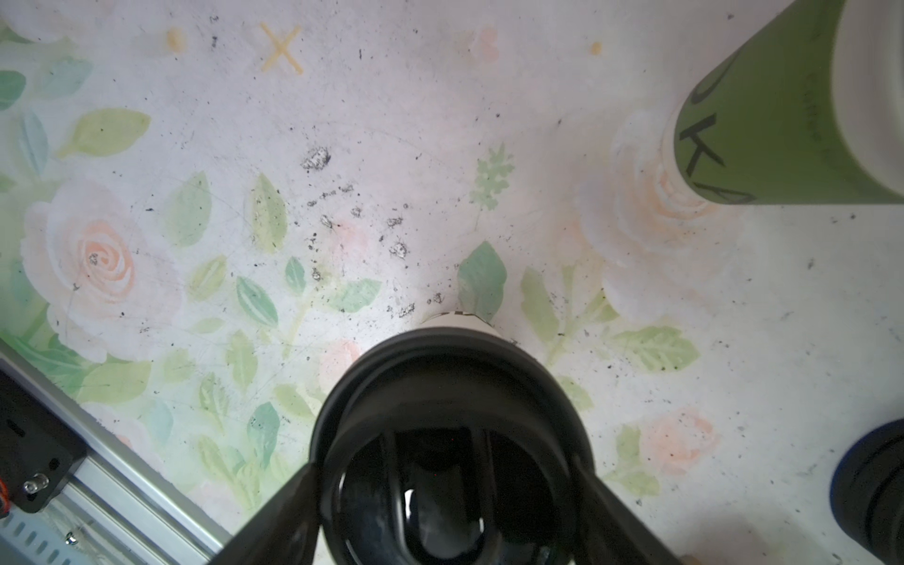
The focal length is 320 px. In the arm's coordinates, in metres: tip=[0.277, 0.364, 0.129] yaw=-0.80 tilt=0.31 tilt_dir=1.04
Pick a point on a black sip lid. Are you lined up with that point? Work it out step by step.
Black sip lid: pixel (447, 472)
Where the gripper would land: (439, 480)
Gap right in the image ≈ 0.003 m
Gap up in the image ≈ 0.007 m
Image right, in the arm's axes = (cos(yaw), sin(yaw)) = (cos(-0.80), sin(-0.80)) = (0.697, -0.717)
Image up, in the arm's axes = (-sin(yaw), cos(yaw)) = (0.717, 0.697)
Move = gap right × image right + gap up × image up = 0.003 × (0.697, -0.717) + 0.007 × (0.717, 0.697) = (0.007, 0.003) m
New position = tip + move = (0.277, 0.364) + (0.007, 0.003) = (0.284, 0.367) m
Distance to move = √(0.007² + 0.003²) = 0.008 m
Lined up (within 0.02 m)? 0.008 < 0.02, so yes
